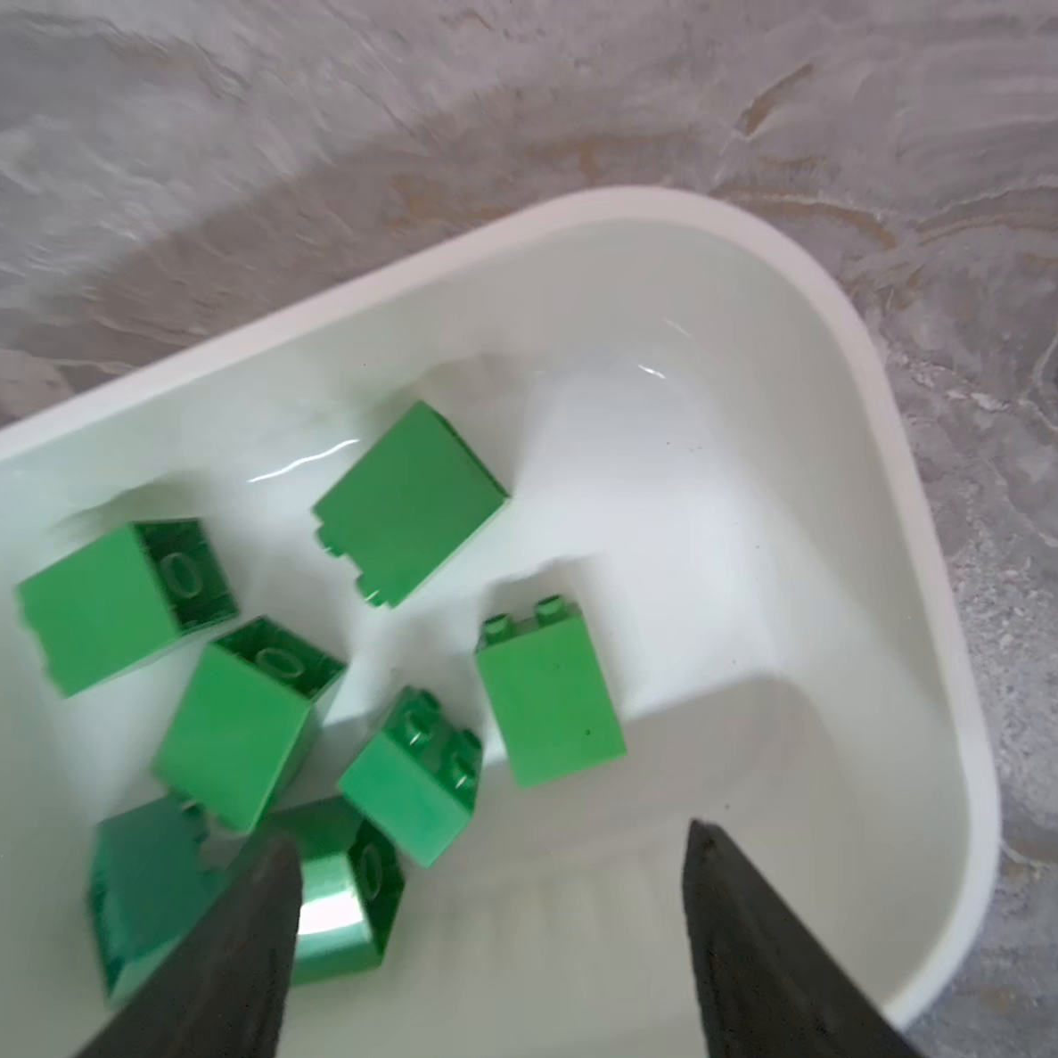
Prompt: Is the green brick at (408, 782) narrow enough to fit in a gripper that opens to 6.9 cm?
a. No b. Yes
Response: b

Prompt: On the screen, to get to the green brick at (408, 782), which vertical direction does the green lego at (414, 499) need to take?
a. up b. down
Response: b

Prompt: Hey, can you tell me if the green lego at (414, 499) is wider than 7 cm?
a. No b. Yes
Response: a

